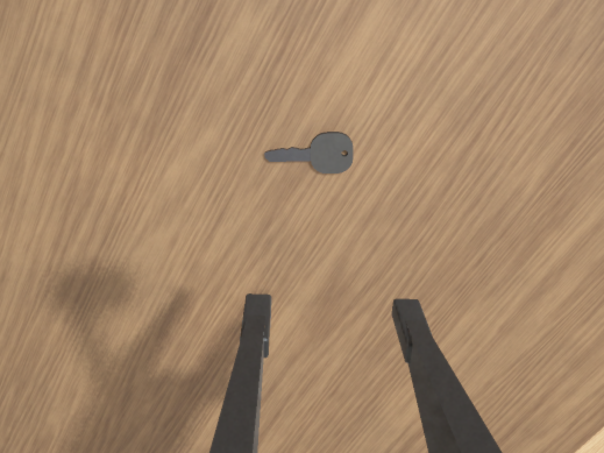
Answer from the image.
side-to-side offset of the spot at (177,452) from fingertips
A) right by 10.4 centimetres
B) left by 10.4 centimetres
B
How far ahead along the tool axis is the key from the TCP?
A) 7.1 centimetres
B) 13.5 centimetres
B
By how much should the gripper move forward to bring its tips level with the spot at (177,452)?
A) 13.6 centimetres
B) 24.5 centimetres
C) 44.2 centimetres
A
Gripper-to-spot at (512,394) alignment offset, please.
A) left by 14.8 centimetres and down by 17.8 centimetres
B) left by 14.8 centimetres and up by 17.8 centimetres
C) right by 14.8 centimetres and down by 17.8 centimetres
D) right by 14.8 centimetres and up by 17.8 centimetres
C
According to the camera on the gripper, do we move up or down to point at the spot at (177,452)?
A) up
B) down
B
